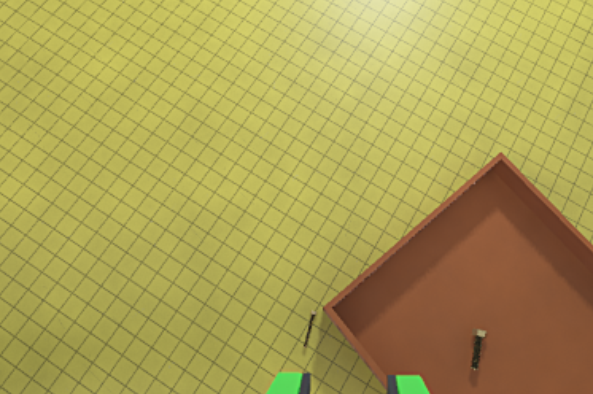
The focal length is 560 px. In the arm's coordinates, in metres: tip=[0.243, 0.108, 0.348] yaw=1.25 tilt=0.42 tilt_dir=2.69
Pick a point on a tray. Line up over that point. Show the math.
Tray: pixel (523, 307)
Going straight down, the gripper lands at: (327, 362)
Error right in the image ≈ 0.142 m
Error up in the image ≈ 0.040 m
Image right, in the arm's axes = (cos(yaw), sin(yaw)) = (cos(1.25), sin(1.25)) = (0.315, 0.949)
Image up, in the arm's axes = (-sin(yaw), cos(yaw)) = (-0.949, 0.315)
Move = error right × image right + error up × image up = 0.142 × (0.315, 0.949) + 0.040 × (-0.949, 0.315) = (0.007, 0.147) m
New position = tip + move = (0.243, 0.108) + (0.007, 0.147) = (0.250, 0.255) m
Distance to move = √(0.007² + 0.147²) = 0.147 m
Lined up to begin with (within 0.02 m)? 0.147 ≥ 0.02, so no
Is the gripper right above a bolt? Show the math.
Bolt: pixel (477, 347)
Going straight down, the gripper lands at: (327, 362)
Error right in the image ≈ 0.104 m
Error up in the image ≈ 0.013 m
Image right, in the arm's axes = (cos(yaw), sin(yaw)) = (cos(1.25), sin(1.25)) = (0.315, 0.949)
Image up, in the arm's axes = (-sin(yaw), cos(yaw)) = (-0.949, 0.315)
Move = error right × image right + error up × image up = 0.104 × (0.315, 0.949) + 0.013 × (-0.949, 0.315) = (0.020, 0.103) m
New position = tip + move = (0.243, 0.108) + (0.020, 0.103) = (0.263, 0.211) m
Distance to move = √(0.020² + 0.103²) = 0.105 m
Lined up (within 0.02 m)? 0.105 ≥ 0.02, so no
